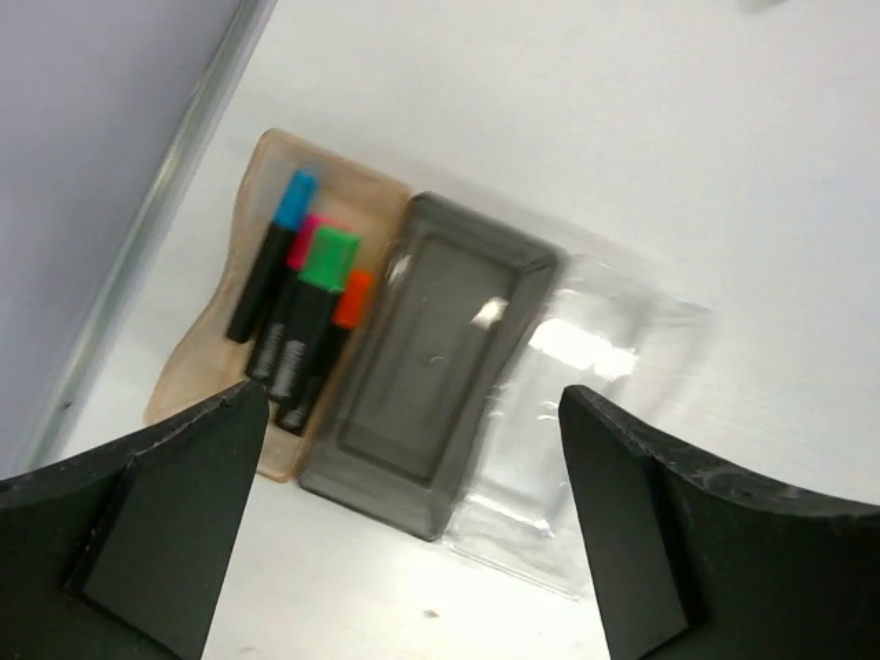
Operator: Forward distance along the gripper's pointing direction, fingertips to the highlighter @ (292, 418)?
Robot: approximately 7.5 centimeters
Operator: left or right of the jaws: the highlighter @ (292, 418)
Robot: left
